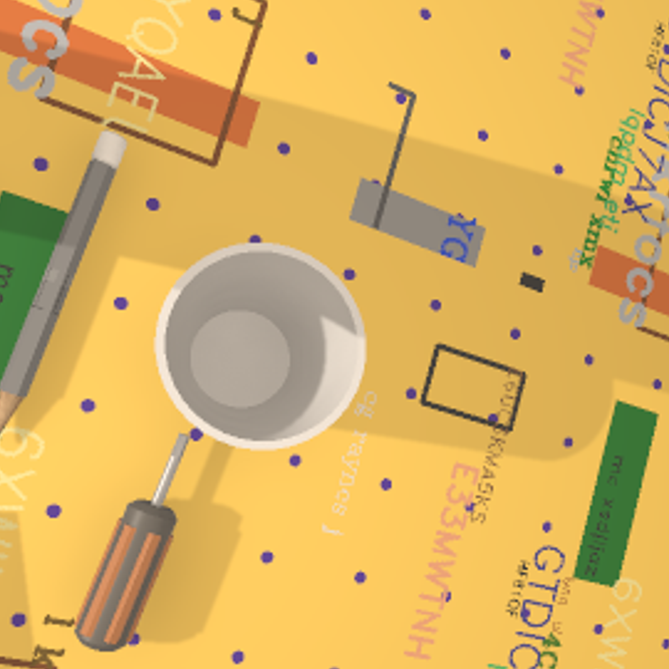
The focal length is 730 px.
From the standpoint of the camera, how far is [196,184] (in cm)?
34.4

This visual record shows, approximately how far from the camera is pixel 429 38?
1.233 ft

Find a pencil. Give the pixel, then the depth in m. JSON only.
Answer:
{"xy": [58, 278], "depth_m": 0.319}

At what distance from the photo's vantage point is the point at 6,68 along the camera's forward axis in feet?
1.089

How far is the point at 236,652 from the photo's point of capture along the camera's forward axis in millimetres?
329

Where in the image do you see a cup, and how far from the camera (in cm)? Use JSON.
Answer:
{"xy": [261, 345], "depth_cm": 34.0}

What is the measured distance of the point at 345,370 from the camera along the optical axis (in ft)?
0.889

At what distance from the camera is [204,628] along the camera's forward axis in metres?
0.327

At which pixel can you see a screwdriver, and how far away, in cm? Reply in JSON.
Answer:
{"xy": [130, 566], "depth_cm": 30.3}

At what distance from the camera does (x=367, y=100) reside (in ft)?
1.200

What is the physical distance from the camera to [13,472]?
0.318 m
